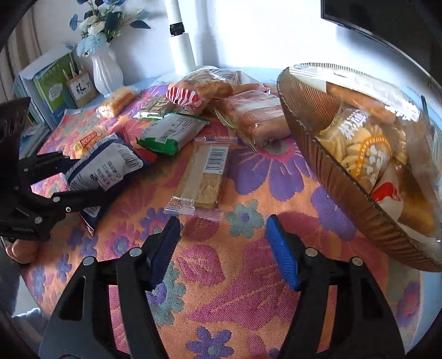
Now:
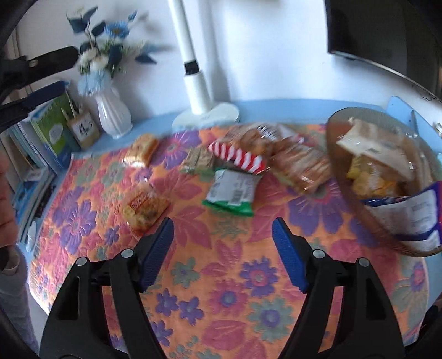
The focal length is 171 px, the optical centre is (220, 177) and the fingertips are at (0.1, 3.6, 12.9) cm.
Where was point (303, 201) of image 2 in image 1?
[249, 152]
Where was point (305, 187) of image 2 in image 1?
[249, 132]
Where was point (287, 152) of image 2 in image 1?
[239, 95]
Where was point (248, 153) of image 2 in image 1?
[192, 93]
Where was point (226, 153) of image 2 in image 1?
[174, 95]
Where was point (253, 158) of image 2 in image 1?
[195, 97]
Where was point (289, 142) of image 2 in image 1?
[249, 89]
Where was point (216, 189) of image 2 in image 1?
[152, 128]
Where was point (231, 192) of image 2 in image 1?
[164, 131]
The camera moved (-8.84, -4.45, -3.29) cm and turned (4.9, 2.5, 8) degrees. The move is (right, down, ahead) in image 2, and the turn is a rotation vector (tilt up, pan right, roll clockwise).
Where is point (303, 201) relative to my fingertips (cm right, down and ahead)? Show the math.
Match in image 1: (249, 152)
Lens distortion: too large to triangulate
Estimated depth ≈ 20.4 cm
Right of the camera ≈ 10.8 cm
Down from the camera ≈ 3.1 cm
Offset = (right, down, depth) − fingertips = (10.8, 3.1, 20.4) − (0.1, 3.6, 12.9) = (10.7, -0.5, 7.5) cm
Would closing now pinch that exact spot? no
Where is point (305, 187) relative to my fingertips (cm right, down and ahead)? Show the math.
Match in image 1: (249, 132)
Lens distortion: too large to triangulate
Estimated depth ≈ 19.0 cm
Right of the camera ≈ 10.2 cm
Down from the camera ≈ 1.3 cm
Offset = (right, down, depth) − fingertips = (10.2, 1.3, 19.0) − (0.1, 3.6, 12.9) = (10.1, -2.3, 6.1) cm
Would closing now pinch that exact spot? no
